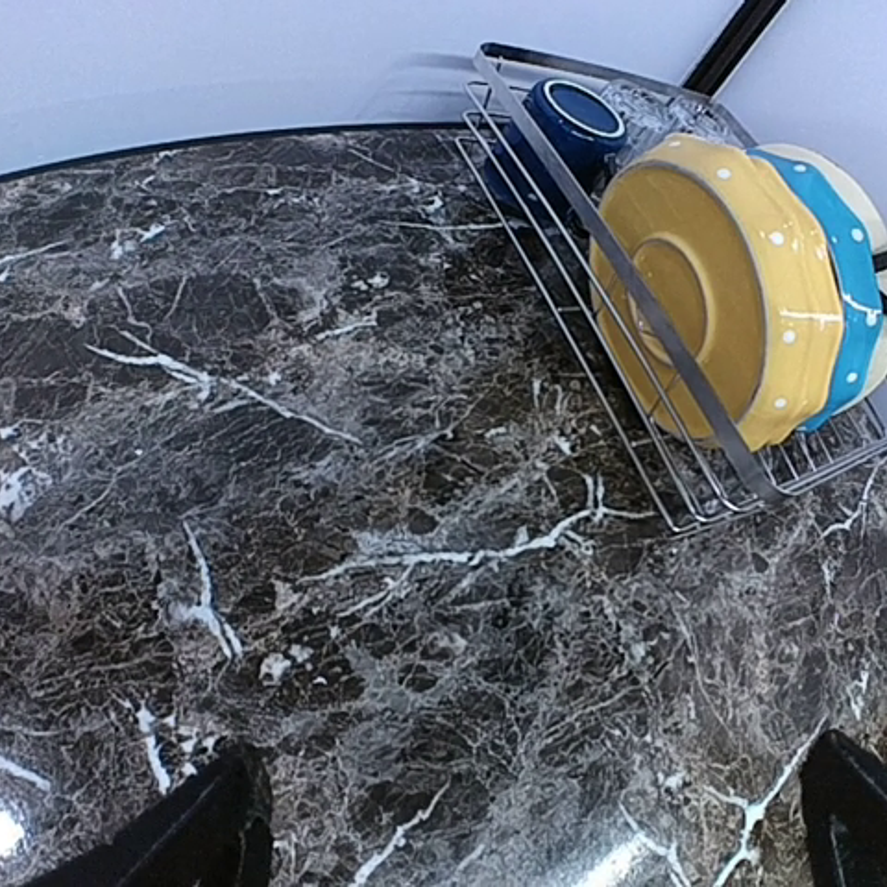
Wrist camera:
which object is farther from the fingertips, the yellow plate at 701,213 or the rack at 697,485? just the name please.
The rack.
Up or down in the image: which way must the dark navy mug at 583,128 move to reach the rack at 697,485?
Down.
If you had to move the dark navy mug at 583,128 by hand to line it up with the gripper, which sideways direction in the image would you move it?
Left.
Is 0.18 metres forward too far, in the sense that the gripper's fingertips would go past the dark navy mug at 583,128?
No.
